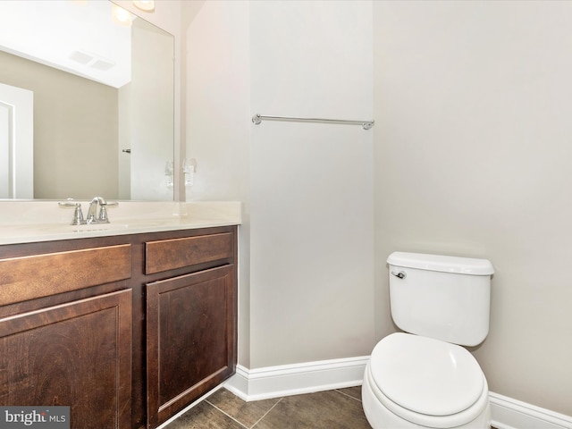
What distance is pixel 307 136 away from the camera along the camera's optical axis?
1.42 metres

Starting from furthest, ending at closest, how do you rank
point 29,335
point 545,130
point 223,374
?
1. point 223,374
2. point 545,130
3. point 29,335

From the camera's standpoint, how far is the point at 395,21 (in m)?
1.46

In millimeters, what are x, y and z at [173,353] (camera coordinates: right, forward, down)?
(-473, 1113, 586)

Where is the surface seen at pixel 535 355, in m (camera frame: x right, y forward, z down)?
(1.06, 1.12, 0.60)

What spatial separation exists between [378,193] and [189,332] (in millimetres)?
1211

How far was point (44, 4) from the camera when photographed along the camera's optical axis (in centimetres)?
129

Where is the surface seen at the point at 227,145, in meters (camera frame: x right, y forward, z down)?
(-0.33, 1.48, -0.39)

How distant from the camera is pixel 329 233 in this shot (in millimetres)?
1456

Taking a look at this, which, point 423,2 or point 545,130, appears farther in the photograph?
point 423,2

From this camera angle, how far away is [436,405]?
30.3 inches

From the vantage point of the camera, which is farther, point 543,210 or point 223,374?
point 223,374

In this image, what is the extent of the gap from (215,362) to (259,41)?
1.63 m

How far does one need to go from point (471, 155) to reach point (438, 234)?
410 millimetres

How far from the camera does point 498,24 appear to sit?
1.19 metres

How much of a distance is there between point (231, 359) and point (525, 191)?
1589mm

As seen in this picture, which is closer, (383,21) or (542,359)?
(542,359)

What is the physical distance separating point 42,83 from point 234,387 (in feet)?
5.91

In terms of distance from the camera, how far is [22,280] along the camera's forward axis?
29.5 inches

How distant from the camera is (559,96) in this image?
1072mm

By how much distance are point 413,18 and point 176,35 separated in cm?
149

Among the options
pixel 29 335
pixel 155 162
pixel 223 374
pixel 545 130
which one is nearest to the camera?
pixel 29 335

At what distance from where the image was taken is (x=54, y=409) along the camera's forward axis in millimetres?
827
